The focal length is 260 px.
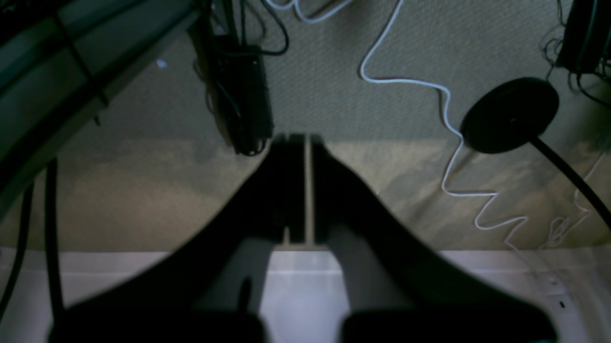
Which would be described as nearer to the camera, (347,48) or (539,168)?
(347,48)

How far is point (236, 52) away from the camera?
492 mm

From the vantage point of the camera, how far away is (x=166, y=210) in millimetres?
886

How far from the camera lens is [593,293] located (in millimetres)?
983

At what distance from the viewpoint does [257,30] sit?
0.504 m

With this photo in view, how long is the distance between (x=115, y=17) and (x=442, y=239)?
116.1cm

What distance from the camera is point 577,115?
26.40 inches

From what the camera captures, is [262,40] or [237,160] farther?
[237,160]

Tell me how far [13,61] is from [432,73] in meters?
0.638

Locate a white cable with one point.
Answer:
[444, 118]

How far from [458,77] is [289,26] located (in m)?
0.391

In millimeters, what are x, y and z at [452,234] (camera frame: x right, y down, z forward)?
(569, 246, 1020)

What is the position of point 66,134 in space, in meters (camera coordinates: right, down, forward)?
(-0.137, -0.022, 0.147)

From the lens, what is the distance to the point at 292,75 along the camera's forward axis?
1.865 ft

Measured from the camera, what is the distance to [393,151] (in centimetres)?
72.9

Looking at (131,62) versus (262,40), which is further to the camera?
(262,40)

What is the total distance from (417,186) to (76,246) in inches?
50.17

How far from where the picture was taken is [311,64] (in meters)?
0.553
